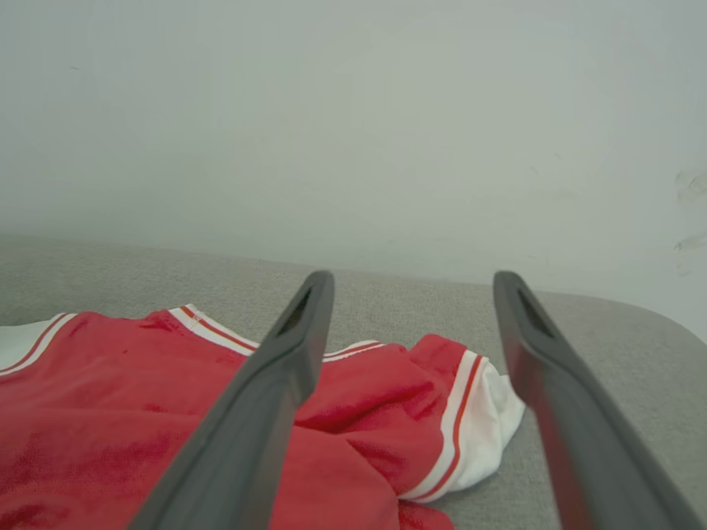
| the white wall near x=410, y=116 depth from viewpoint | 49.1 cm |
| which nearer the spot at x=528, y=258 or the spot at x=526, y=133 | The spot at x=526, y=133 |
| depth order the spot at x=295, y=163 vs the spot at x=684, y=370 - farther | The spot at x=295, y=163 |
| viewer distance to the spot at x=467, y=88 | 46.5 cm |
